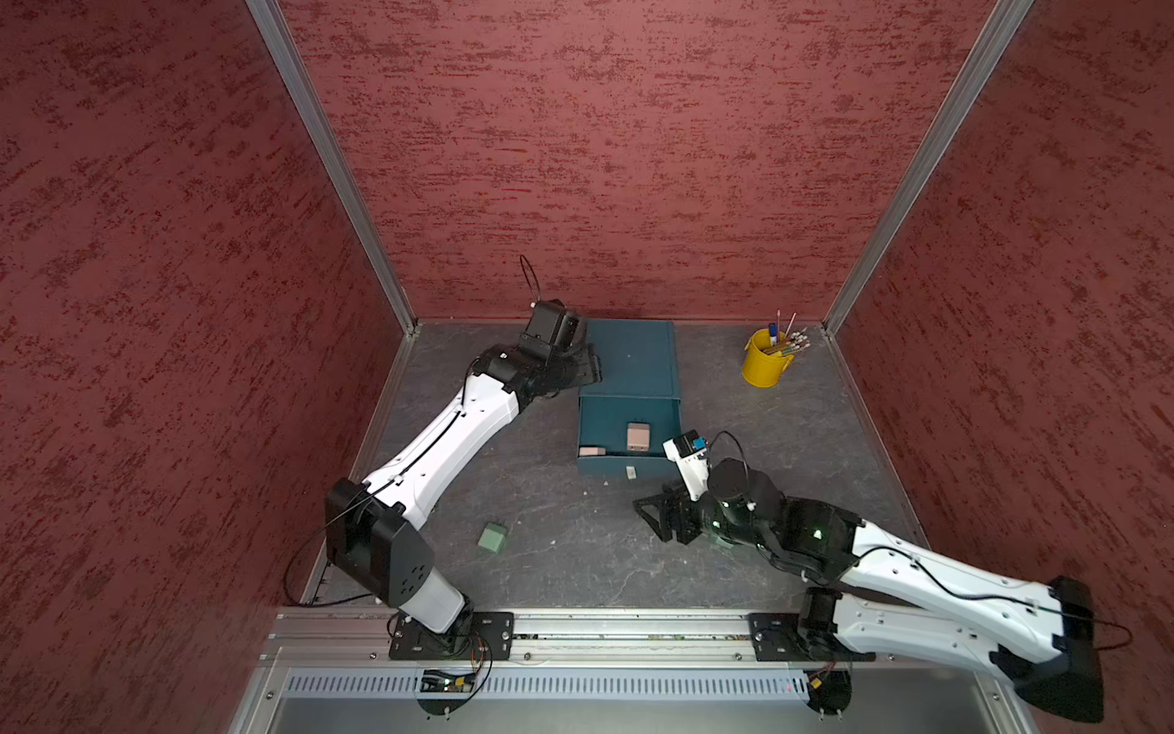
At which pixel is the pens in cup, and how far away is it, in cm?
(790, 341), 96.8 cm
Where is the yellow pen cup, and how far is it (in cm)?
(762, 369), 105.9 cm
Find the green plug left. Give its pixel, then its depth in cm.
(493, 537), 84.2 cm
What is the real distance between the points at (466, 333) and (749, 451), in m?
0.79
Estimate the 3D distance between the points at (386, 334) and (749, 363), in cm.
94.1
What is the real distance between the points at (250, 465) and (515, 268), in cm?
67.5
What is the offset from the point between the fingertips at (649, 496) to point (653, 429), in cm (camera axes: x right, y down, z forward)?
2.1, -8.9, 12.3
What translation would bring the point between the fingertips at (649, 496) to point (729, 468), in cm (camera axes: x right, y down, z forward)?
8.1, -8.3, -16.4
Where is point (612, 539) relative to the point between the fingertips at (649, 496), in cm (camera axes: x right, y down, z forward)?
-5.5, 12.9, 15.2
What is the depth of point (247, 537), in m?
0.71
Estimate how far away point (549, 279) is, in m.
1.16
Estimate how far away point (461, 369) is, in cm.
113.6
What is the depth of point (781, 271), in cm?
114.4
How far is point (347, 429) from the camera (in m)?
0.98
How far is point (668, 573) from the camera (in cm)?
82.5
